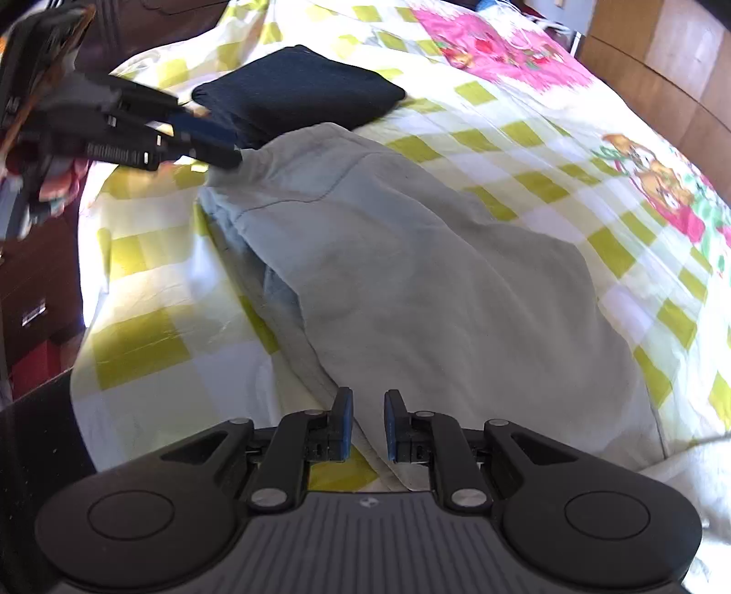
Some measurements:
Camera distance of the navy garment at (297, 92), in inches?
13.2 in from the camera.
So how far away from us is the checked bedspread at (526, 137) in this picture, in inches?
That's 15.9 in.
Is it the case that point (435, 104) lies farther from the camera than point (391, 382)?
Yes.
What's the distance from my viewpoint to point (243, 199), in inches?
That's 9.9 in.
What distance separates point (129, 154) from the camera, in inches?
Roughly 7.1 in.
